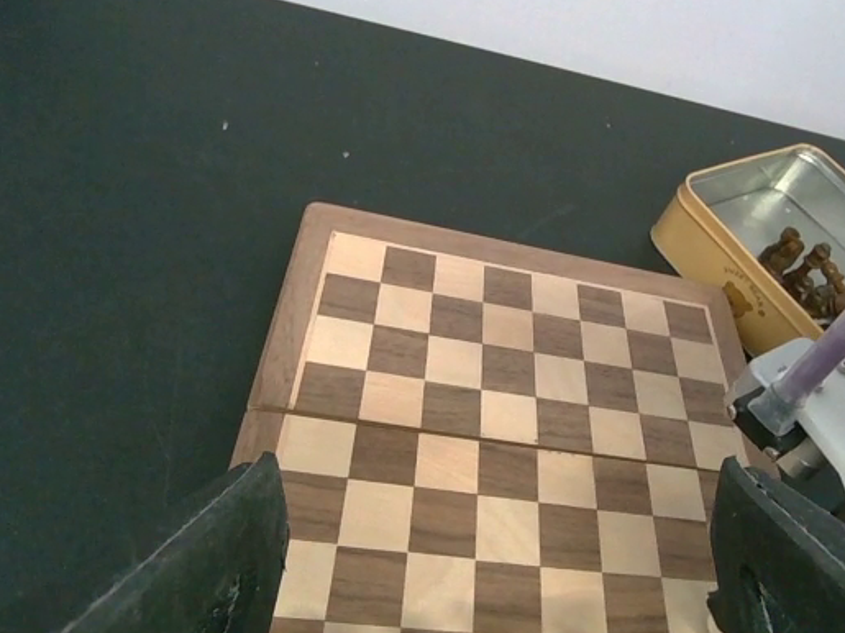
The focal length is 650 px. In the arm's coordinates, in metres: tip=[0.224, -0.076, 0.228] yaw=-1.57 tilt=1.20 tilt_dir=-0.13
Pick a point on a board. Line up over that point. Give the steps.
Board: pixel (496, 422)
Going straight down, the gripper lands: below the image
Gap right in the image ≈ 0.057 m
Gap up in the image ≈ 0.128 m
Image right, in the arm's axes = (cos(yaw), sin(yaw)) = (cos(-1.57), sin(-1.57)) = (0.001, -1.000)
Image up, in the arm's axes = (-sin(yaw), cos(yaw)) = (1.000, 0.001)
Move = gap right * image right + gap up * image up = 0.057 * (0.001, -1.000) + 0.128 * (1.000, 0.001) = (0.128, -0.057) m
Goal = tip + move = (0.224, -0.076) + (0.128, -0.057) = (0.352, -0.133) m
Distance to move = sqrt(0.128^2 + (-0.057)^2) = 0.140 m
Lined up already (within 0.02 m)? 0.140 >= 0.02, so no
